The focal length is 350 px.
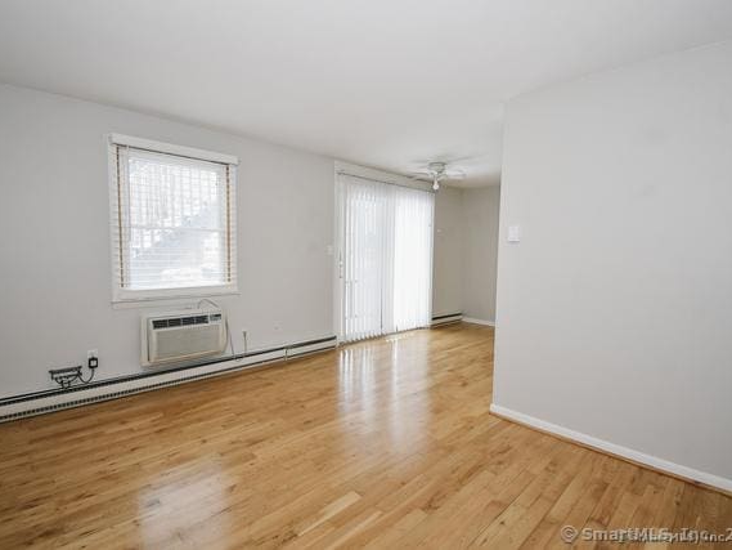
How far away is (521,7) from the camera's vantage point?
178cm

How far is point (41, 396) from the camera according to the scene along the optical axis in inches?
114

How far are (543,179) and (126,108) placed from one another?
3612 millimetres

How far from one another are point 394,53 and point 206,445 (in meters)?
2.91

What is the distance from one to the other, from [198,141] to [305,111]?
1256 millimetres

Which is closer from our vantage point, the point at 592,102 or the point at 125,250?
the point at 592,102

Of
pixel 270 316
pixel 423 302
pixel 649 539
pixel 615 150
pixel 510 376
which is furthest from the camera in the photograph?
pixel 423 302

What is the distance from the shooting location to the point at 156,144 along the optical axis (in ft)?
10.9

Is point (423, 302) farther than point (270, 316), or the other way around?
point (423, 302)

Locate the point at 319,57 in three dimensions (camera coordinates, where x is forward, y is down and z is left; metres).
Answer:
(2.29, -1.40, 0.30)

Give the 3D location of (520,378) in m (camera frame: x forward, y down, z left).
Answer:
(2.86, 0.83, -1.24)

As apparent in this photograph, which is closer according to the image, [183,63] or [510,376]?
[183,63]

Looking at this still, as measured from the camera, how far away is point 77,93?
2.87m

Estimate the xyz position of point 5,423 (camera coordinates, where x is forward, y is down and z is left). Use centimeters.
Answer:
(275, 115, 280)

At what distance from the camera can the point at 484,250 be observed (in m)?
6.90

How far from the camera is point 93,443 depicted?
2.49m

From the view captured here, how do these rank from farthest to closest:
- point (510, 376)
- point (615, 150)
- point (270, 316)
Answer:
point (270, 316) > point (510, 376) > point (615, 150)

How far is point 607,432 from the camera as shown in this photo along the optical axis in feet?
8.02

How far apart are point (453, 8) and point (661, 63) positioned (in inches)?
56.1

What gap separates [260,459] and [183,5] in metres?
2.66

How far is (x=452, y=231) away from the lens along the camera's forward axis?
692cm

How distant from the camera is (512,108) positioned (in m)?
2.82

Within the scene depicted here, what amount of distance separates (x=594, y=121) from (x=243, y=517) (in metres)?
3.23
